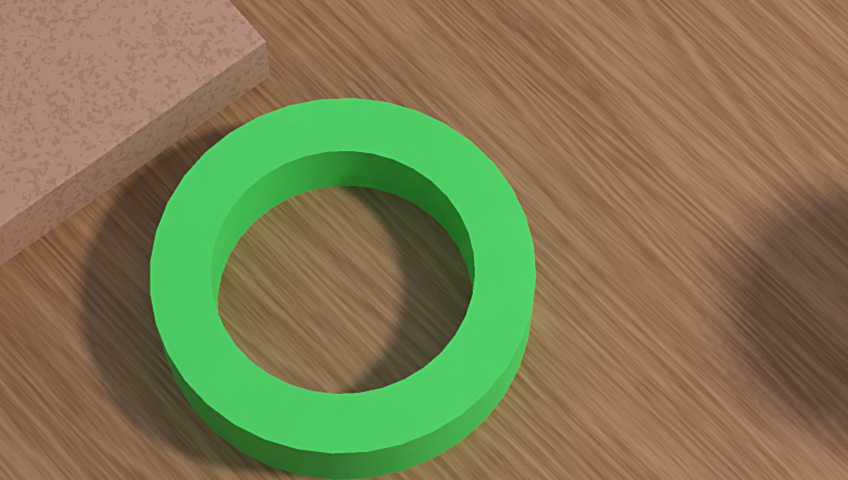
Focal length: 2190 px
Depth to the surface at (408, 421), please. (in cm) ~61.2 cm
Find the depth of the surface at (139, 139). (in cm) ~65.4 cm
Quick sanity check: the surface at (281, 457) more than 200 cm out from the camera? No
